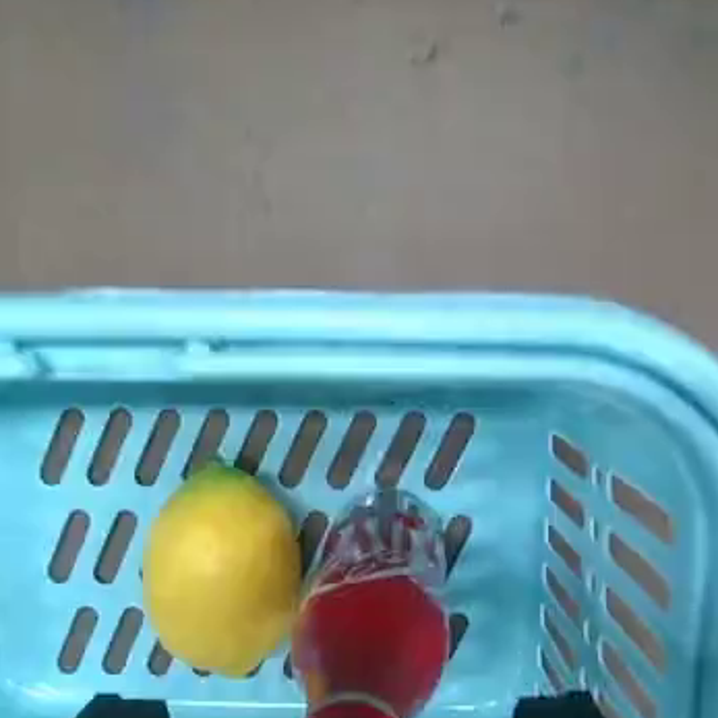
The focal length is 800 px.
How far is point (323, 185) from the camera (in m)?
0.336
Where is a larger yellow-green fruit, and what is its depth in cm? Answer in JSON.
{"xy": [222, 549], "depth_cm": 31.3}
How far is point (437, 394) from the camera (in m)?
0.352
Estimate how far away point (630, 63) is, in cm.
32.4
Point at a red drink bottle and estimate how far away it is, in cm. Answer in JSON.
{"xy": [371, 636], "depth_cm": 23.4}
